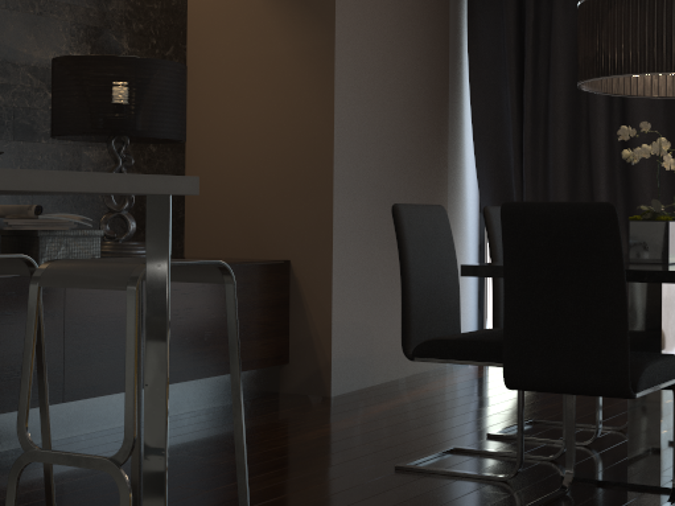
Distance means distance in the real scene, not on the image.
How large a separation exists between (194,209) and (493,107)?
2028 mm

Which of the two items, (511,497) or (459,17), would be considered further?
(459,17)

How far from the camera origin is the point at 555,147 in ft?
22.8

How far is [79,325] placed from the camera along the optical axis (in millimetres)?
5065

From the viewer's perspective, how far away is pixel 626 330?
3237mm

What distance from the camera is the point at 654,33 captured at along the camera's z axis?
3827 millimetres

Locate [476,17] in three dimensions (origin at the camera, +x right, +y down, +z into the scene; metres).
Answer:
(0.87, -1.50, 7.34)

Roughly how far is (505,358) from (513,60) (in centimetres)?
403

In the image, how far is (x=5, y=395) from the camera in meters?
4.79

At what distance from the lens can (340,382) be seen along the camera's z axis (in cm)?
611

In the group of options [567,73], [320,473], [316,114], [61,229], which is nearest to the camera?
[320,473]

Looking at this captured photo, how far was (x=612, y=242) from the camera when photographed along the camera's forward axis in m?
3.21

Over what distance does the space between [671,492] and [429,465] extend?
1001 mm

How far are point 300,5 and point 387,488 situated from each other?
296cm

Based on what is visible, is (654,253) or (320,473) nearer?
(654,253)

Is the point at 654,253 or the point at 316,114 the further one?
the point at 316,114

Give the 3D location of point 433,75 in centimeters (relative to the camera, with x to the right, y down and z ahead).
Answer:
(57, -106, 695)

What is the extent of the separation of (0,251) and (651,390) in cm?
316

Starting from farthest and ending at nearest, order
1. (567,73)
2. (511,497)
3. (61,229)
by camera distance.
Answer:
1. (567,73)
2. (61,229)
3. (511,497)

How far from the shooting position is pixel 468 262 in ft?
24.4

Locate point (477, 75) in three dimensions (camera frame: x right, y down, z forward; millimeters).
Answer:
(879, -1125, 7339)

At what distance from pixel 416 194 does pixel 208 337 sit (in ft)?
5.53

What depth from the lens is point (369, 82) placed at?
247 inches
